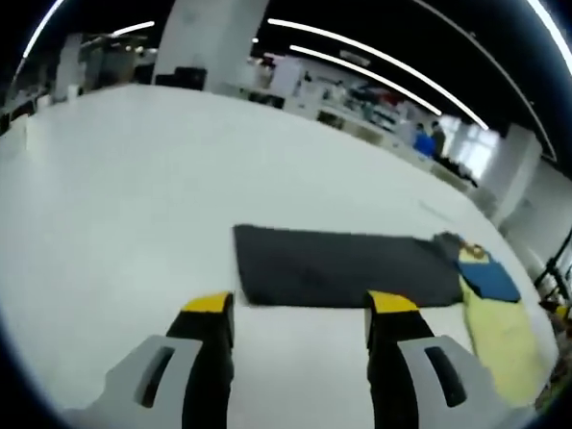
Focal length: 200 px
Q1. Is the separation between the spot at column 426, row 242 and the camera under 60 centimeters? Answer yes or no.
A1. Yes.

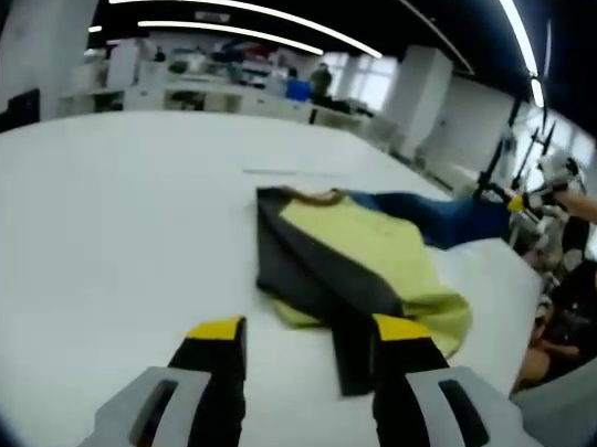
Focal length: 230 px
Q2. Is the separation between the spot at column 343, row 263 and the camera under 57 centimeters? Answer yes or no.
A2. Yes.

